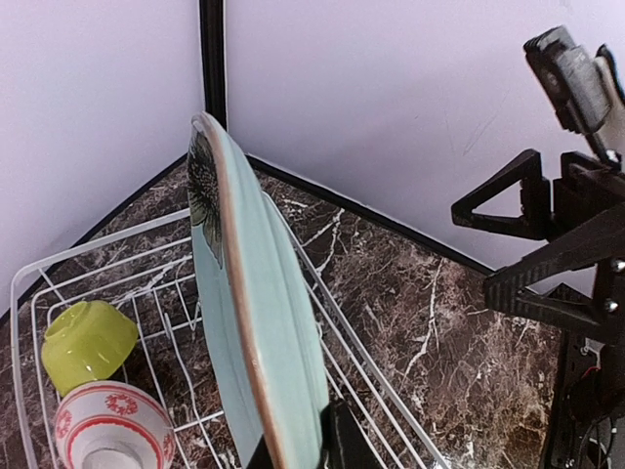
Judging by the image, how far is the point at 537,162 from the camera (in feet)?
0.621

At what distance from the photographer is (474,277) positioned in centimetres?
46.0

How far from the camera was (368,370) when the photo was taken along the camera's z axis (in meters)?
0.361

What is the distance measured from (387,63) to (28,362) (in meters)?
0.628

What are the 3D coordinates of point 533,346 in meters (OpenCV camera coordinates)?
(0.330, 0.159, 0.386)

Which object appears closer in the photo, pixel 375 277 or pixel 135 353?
pixel 135 353

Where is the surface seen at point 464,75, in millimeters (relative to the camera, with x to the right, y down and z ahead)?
(209, -209, 370)

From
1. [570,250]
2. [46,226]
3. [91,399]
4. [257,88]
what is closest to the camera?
[570,250]

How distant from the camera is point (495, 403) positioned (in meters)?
0.335

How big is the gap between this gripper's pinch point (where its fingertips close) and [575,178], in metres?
0.205

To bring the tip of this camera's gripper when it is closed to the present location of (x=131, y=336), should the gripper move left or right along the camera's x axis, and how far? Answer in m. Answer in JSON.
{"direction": "left", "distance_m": 0.165}

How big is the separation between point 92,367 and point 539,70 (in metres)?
0.382

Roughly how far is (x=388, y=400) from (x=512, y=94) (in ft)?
1.333

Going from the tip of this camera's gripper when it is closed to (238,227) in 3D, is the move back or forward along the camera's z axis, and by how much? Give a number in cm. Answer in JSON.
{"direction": "back", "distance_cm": 3.1}

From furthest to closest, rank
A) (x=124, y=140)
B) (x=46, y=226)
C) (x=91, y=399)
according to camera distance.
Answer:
(x=124, y=140) > (x=46, y=226) > (x=91, y=399)

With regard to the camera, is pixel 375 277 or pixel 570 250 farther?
pixel 375 277

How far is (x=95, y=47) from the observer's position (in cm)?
34.1

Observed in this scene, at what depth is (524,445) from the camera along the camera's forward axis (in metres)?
0.295

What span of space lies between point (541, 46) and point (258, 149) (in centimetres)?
58.6

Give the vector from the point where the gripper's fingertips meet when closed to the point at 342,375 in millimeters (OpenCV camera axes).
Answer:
(40, 104, 263)

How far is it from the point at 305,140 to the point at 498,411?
0.521 metres

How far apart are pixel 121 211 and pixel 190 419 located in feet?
1.132

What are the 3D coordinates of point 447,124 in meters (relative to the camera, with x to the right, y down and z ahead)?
(0.202, -0.157, 0.427)

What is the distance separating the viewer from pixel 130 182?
1.711 ft

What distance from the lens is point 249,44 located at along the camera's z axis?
0.504 meters

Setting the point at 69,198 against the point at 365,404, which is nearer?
the point at 365,404

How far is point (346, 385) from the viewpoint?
349 mm
